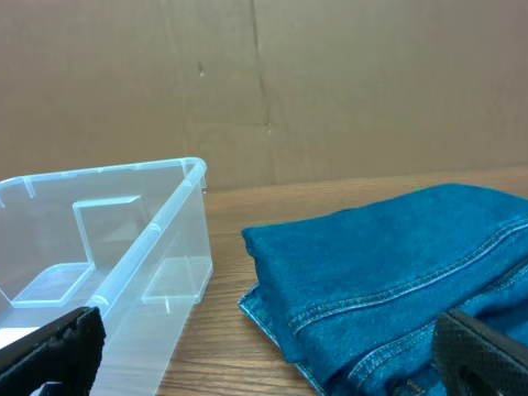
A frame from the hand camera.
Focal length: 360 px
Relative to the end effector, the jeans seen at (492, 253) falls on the right.
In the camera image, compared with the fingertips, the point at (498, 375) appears lower.
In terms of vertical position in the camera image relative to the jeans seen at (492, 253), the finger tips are further down.
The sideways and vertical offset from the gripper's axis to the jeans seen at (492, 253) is 186 mm to the right and 94 mm down.
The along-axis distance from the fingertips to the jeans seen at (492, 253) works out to 178 mm.
